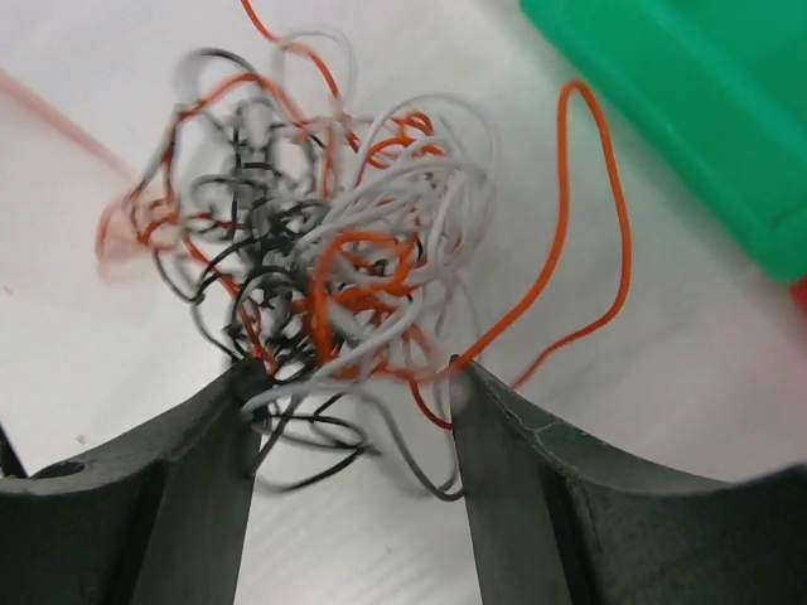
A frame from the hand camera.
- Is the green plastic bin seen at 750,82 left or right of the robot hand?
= right
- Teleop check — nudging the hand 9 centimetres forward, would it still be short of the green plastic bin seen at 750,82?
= no
